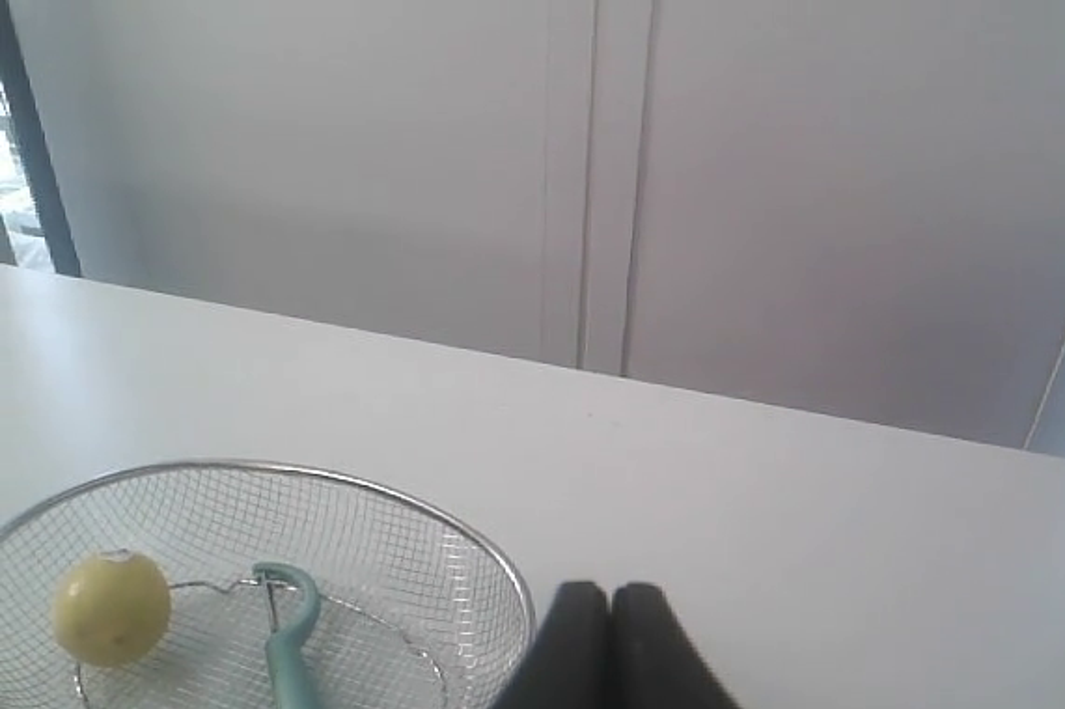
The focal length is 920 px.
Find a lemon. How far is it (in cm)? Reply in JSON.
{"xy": [109, 614], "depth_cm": 46.7}
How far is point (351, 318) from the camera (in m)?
1.106
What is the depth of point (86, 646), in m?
0.469
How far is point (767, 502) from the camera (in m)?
0.693
